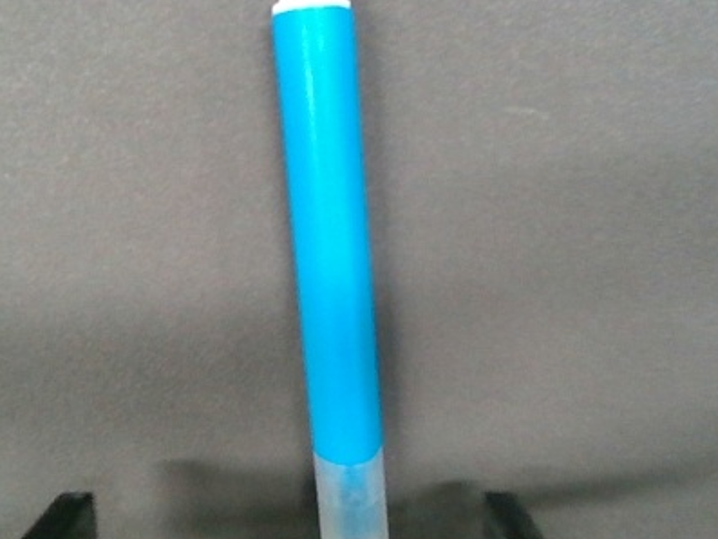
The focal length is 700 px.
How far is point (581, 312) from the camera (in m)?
0.15
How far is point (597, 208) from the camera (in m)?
0.15
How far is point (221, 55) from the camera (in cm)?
14.7
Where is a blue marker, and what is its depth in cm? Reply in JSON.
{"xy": [313, 37], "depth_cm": 12.7}
